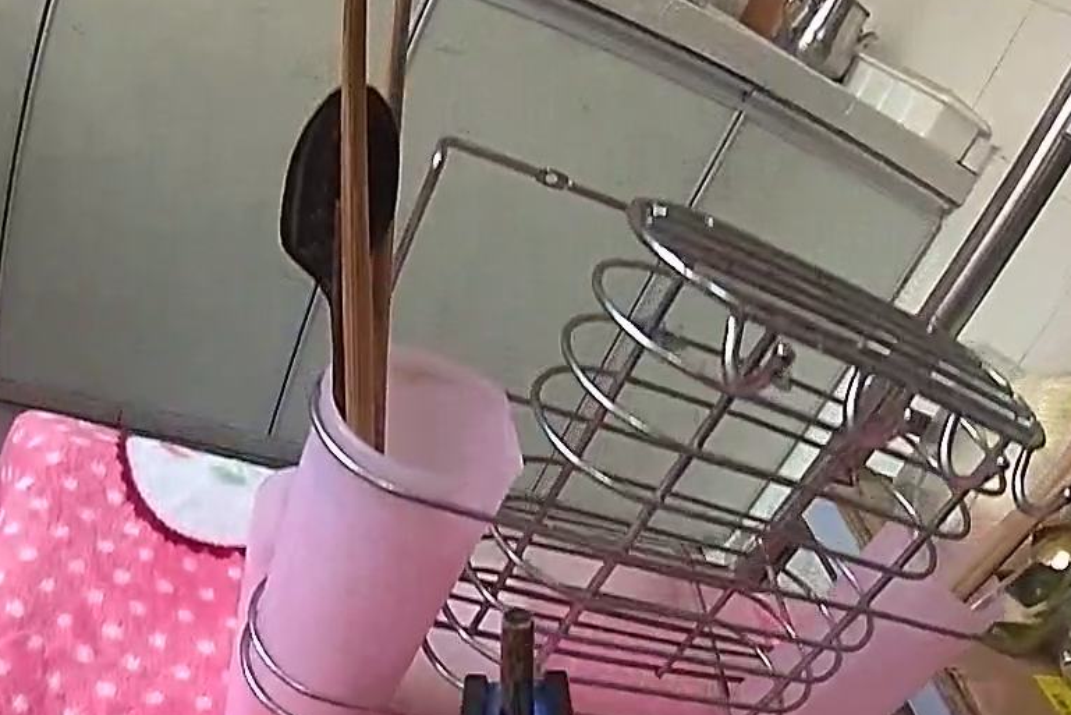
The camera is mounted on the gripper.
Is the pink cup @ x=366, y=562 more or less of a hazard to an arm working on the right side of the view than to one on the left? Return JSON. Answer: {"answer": "less"}
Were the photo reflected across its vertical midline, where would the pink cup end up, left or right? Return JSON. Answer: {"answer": "right"}
